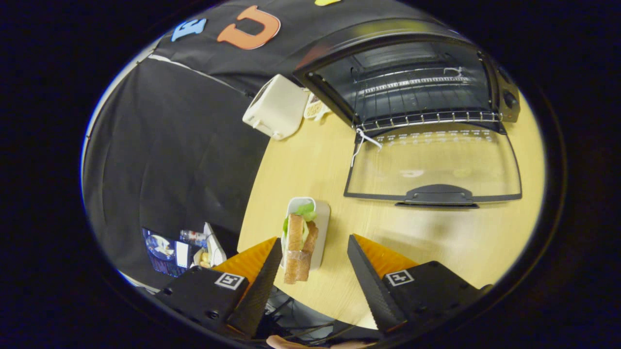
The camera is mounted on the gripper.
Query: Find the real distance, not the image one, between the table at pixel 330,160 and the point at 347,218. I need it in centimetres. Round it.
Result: 15 centimetres
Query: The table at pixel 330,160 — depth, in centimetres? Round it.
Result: 33 centimetres
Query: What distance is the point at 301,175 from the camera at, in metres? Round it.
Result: 0.38 metres
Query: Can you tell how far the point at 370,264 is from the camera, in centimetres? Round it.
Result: 8 centimetres
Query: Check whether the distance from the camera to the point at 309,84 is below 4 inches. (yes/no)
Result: no
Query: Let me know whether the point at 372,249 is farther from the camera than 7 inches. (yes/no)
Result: no
